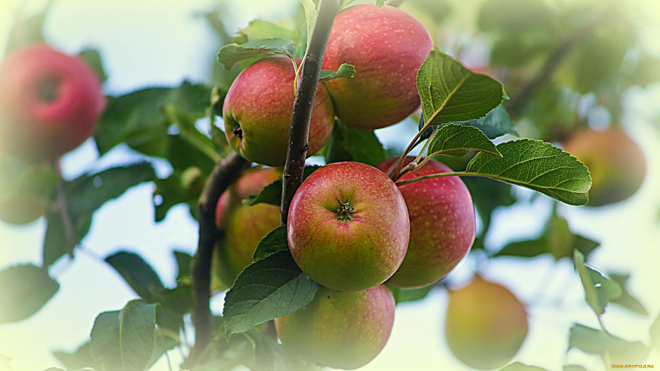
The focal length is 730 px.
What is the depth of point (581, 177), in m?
0.410
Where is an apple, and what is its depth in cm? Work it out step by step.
Location: (434, 224)
Edges: (429, 284), (437, 161)
Apparent size = sqrt((437 - 429)^2 + (284 - 161)^2) = 123 px
Real size ≈ 7.5 cm
Depth = focal length * real size / apparent size = 730 * 7.5 / 123 = 44.5 cm
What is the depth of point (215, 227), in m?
0.552
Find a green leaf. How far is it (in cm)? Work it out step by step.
Location: (537, 169)
Edges: (476, 154), (590, 183)
Apparent size = sqrt((590 - 476)^2 + (183 - 154)^2) = 118 px
Real size ≈ 6.6 cm
Depth = focal length * real size / apparent size = 730 * 6.6 / 118 = 40.8 cm
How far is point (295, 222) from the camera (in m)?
0.394
